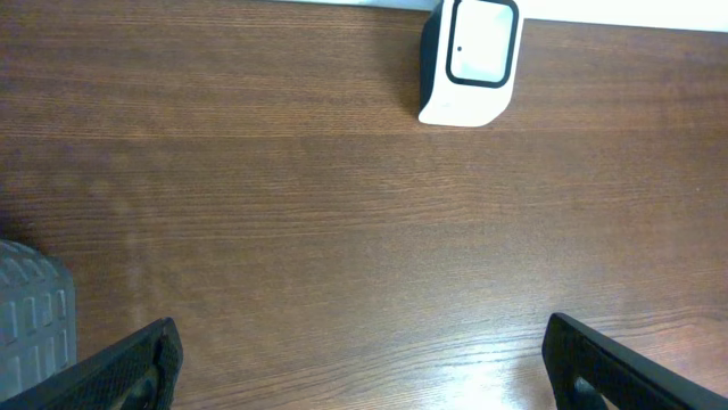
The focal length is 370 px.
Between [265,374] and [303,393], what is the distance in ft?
0.143

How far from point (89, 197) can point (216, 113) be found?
14.2 cm

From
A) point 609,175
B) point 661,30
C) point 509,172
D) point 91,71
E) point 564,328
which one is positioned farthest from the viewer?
point 661,30

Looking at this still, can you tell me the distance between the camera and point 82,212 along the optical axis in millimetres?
342

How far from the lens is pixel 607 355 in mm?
74

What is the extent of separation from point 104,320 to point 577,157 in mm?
567

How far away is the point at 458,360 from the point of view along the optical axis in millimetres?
420

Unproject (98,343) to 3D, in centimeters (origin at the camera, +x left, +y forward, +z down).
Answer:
(24.6, 33.6, 12.6)

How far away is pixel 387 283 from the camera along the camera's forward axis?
0.407m

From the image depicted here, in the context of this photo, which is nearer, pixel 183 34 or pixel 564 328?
pixel 564 328

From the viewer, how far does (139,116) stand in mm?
360

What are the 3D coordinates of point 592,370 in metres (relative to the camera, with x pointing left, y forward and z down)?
(-0.047, 0.076, 0.034)

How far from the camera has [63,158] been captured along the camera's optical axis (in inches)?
13.44

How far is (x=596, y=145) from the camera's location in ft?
1.618

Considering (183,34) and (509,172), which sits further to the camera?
(509,172)

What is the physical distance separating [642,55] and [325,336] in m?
0.583

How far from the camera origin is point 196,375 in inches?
13.92

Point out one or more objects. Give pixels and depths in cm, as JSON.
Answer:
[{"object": "scanner", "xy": [471, 59], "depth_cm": 37.3}]
